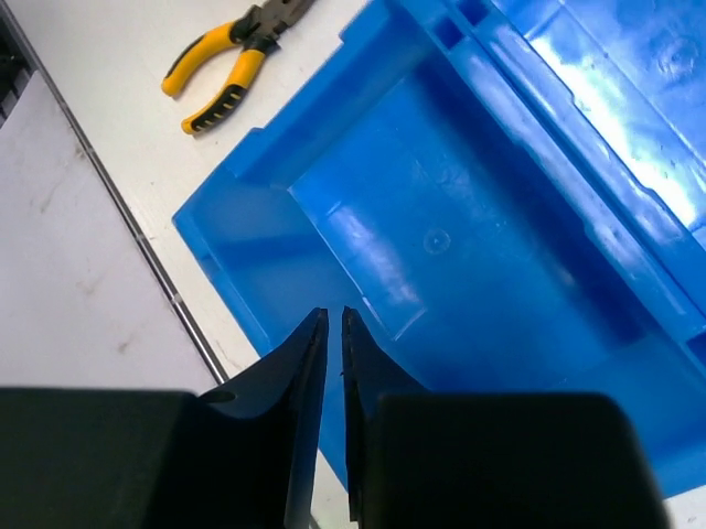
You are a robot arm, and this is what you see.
- How far away does the point at column 271, row 374 sit from the point where this was shot (metres)? Leave out the unit.
= 0.090
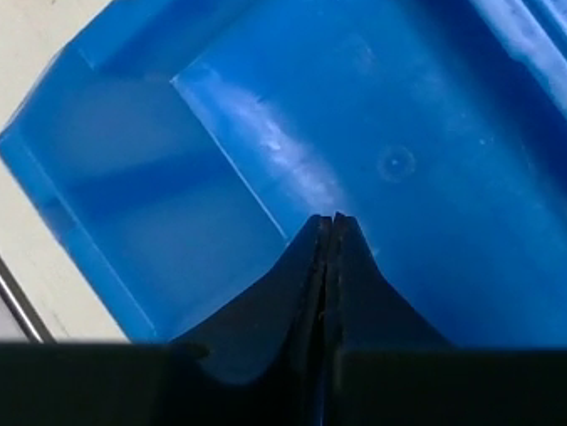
- How far away does the point at column 198, row 306 sit from the point where this was shot (metres)? Leave out the unit.
= 0.229
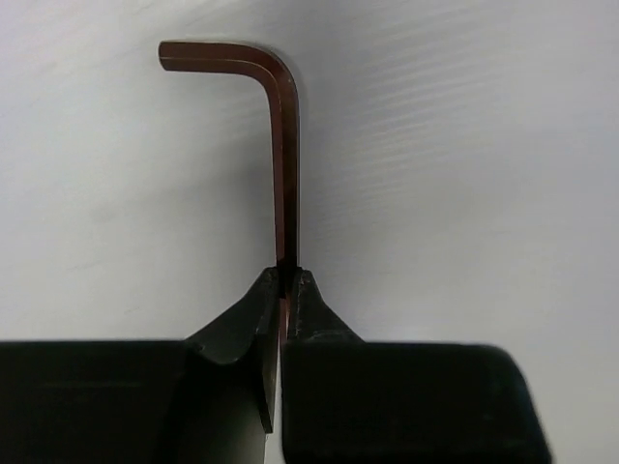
- How far away does the point at column 393, row 216 sit from the point where this was shot (metres)? Leave out the unit.
= 0.148
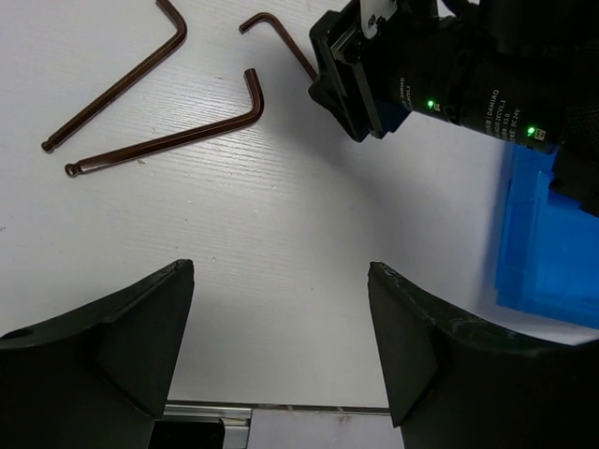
- How far away does the point at column 328, row 84 sit from the point where this was shot (metres)? Leave out the unit.
= 0.289
